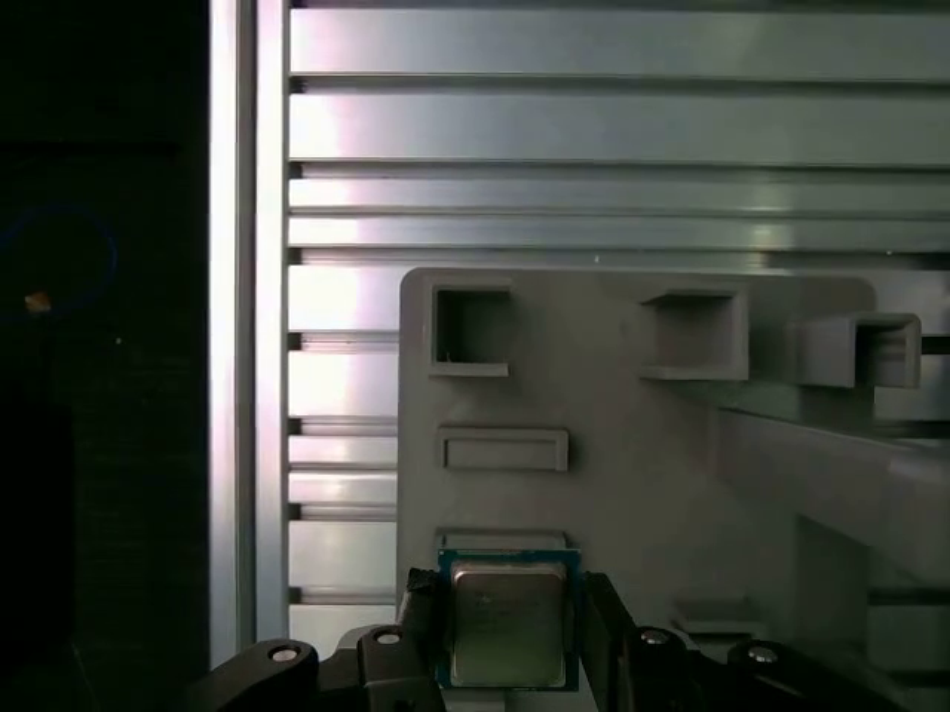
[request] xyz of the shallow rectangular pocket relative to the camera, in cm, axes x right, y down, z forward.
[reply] (1.2, 3.8, 25.7)
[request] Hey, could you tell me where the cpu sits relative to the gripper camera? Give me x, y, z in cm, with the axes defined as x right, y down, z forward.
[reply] (0.8, 6.4, 14.6)
